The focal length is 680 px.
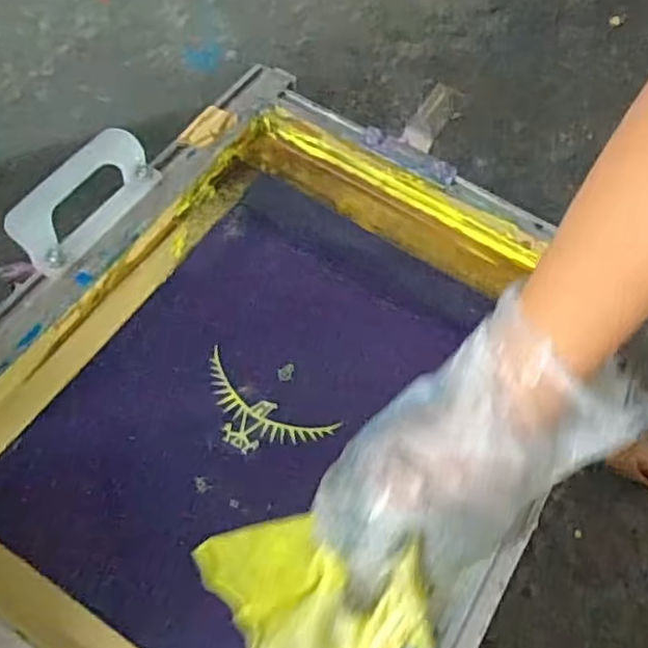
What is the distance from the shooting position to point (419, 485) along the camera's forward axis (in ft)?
1.160

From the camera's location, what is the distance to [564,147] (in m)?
1.575

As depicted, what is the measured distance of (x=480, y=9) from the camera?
1760mm

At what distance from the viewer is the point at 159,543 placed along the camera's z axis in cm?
43.0

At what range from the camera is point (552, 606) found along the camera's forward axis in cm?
101.3

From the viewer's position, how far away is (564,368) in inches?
13.24

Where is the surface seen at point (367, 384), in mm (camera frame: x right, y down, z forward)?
(31, 43, 486)

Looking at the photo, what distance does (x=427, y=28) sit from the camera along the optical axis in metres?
1.768

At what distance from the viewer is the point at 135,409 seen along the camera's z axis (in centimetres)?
46.4

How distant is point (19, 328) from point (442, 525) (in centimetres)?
30.4

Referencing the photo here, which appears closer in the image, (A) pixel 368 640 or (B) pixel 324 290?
(A) pixel 368 640

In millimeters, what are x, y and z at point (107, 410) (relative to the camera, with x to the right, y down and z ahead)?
(-145, 58, 462)

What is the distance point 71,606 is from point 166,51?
1631mm

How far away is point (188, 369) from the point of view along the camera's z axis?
0.482 metres

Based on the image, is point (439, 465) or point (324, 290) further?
point (324, 290)

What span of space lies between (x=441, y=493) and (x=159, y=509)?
18.8cm

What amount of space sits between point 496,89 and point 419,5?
13.77 inches

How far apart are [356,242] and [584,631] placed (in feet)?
2.580

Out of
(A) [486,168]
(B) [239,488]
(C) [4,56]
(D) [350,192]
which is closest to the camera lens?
(B) [239,488]

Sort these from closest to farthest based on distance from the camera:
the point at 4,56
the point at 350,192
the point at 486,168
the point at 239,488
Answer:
the point at 239,488
the point at 350,192
the point at 486,168
the point at 4,56

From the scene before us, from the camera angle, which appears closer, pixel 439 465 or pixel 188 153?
pixel 439 465

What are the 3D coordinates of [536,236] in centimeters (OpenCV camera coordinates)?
(16.6, -6.9, 53.2)

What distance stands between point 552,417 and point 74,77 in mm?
1723
